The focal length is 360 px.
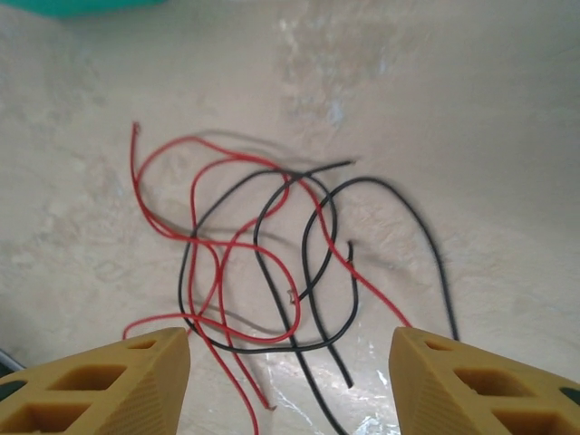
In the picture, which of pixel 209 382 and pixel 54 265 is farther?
pixel 54 265

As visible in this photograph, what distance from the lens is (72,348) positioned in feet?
1.17

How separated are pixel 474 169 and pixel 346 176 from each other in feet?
0.25

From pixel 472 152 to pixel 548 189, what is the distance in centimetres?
4.3

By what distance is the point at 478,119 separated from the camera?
208 millimetres

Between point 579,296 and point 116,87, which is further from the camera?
point 116,87

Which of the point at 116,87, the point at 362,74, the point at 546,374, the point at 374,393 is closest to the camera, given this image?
the point at 546,374

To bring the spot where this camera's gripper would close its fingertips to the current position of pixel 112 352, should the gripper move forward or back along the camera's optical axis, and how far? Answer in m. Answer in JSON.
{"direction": "back", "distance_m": 0.018}

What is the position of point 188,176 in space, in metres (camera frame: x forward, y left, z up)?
(0.305, 0.085, 0.033)

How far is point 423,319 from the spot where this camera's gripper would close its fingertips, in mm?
147

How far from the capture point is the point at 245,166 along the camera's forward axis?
0.28m

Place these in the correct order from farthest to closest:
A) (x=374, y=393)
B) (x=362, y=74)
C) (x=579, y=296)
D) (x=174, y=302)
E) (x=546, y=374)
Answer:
(x=174, y=302), (x=362, y=74), (x=374, y=393), (x=579, y=296), (x=546, y=374)

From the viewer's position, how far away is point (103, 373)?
73 millimetres

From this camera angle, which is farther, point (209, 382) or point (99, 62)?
point (99, 62)

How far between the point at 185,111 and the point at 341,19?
15.0 cm

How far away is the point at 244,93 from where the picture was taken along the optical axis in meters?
0.29

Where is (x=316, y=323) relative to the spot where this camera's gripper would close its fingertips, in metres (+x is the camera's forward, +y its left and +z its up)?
(0.147, -0.019, -0.039)

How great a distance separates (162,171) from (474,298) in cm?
26.3

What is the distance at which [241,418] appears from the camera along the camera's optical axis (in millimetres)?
264

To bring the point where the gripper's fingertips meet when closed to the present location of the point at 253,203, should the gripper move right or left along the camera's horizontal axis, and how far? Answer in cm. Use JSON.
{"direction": "left", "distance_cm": 2.7}

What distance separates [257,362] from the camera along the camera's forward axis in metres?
0.26

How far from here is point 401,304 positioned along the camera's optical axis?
8.64 inches

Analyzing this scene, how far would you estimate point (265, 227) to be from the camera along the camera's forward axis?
267 millimetres

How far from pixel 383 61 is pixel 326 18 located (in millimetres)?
58

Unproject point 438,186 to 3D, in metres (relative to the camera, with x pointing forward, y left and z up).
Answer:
(0.215, -0.091, 0.018)

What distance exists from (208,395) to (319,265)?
14.0 cm

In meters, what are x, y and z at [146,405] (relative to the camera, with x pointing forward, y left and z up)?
(0.070, 0.028, -0.037)
